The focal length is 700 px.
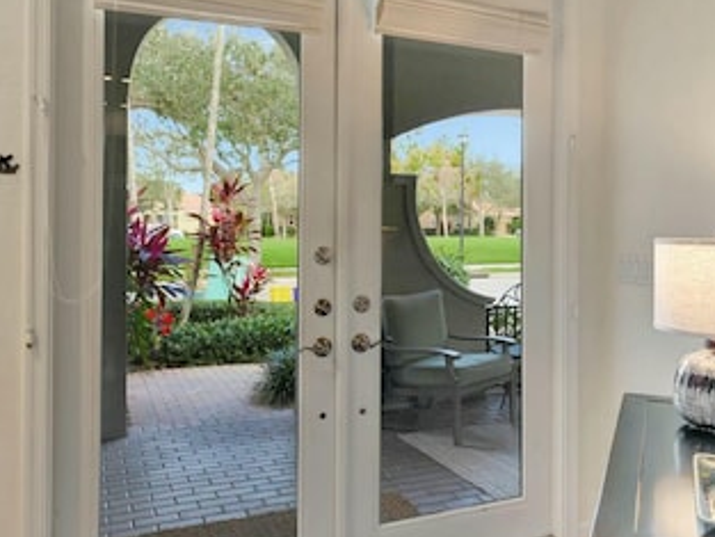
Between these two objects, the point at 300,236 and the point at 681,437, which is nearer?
the point at 681,437

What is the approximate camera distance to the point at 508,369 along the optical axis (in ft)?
9.11

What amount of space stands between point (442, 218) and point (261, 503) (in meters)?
1.18

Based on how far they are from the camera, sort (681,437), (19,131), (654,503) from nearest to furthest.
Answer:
(654,503), (681,437), (19,131)

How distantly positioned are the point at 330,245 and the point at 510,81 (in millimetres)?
987

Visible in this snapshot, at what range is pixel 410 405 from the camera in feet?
8.67

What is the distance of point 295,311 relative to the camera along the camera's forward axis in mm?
2471

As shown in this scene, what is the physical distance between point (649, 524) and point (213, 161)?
1707 mm

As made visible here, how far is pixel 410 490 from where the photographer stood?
2655mm

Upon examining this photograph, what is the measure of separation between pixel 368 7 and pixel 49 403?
1.63 metres

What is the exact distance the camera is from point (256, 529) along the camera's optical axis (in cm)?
247

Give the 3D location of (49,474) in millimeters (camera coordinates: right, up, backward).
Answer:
(-872, -578, -2156)

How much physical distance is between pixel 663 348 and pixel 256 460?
148cm

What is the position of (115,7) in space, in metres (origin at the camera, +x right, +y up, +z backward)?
(-0.73, 0.80, -2.13)

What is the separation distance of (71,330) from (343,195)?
0.95 m

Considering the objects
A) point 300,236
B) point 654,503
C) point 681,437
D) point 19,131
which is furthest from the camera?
point 300,236

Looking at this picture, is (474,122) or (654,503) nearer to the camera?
(654,503)

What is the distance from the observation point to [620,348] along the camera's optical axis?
2682 millimetres

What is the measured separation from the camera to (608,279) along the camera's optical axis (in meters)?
2.73

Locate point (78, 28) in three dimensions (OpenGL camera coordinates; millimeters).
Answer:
(-840, 735, -2146)

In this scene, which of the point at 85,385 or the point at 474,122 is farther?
the point at 474,122

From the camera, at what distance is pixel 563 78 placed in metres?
2.68

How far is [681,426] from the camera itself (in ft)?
5.85
